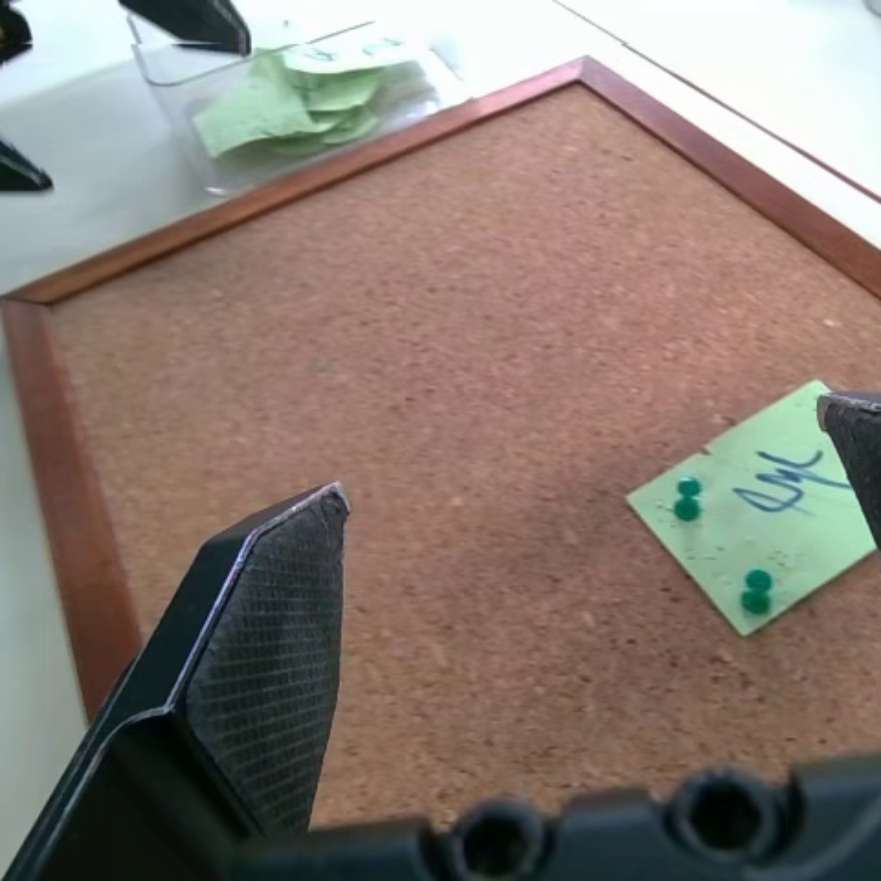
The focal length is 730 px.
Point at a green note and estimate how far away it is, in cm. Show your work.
Pixel: (782, 514)
Endpoints: (722, 436), (818, 585)
Apparent size = sqrt((818 - 722)^2 + (585 - 436)^2) = 177 px
True size: about 5.2 cm
Distance from the camera = focal length * true size / apparent size = 730 * 5.2 / 177 = 21.4 cm
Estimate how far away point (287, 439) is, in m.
0.233
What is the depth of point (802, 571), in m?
0.197
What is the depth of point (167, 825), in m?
0.061
